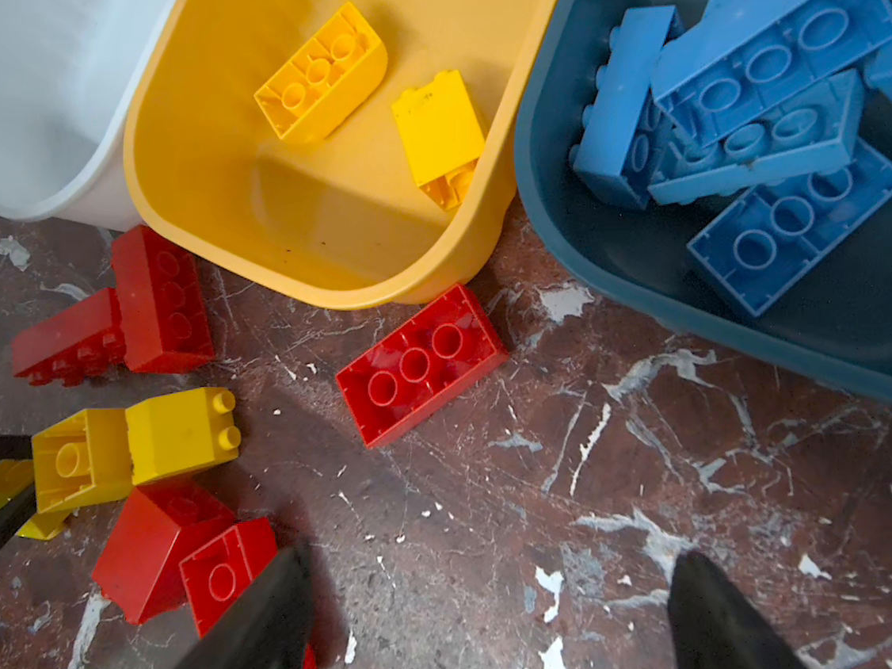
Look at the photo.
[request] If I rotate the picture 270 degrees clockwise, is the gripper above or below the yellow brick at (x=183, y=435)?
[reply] Above.
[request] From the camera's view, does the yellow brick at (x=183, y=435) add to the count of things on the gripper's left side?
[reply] Yes.
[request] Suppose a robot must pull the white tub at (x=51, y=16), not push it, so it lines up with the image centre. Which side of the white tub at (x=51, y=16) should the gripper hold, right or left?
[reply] Right.
